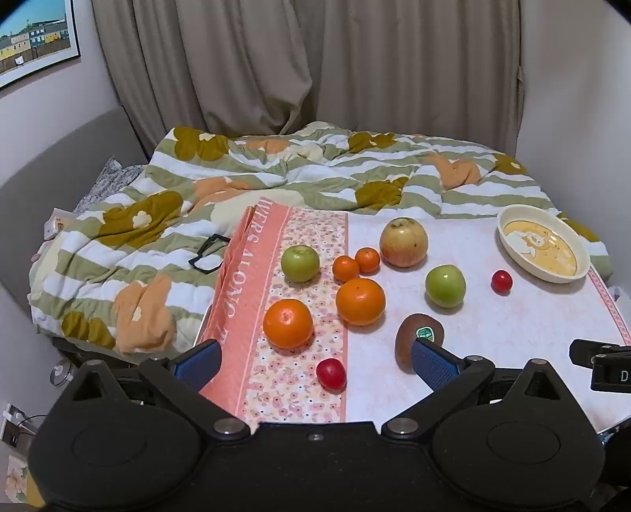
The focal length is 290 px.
How far does the camera sit from point (x=284, y=106)? A rough figure will do. Spell it out.
One hundred twenty-six centimetres
What's the camera's distance to point (x=232, y=210)? A rough figure will do. Spell it out.
Eighty-four centimetres
How far away from the viewer does point (x=498, y=149) sit? A rough figure will do. Spell it out.
One hundred thirty-three centimetres
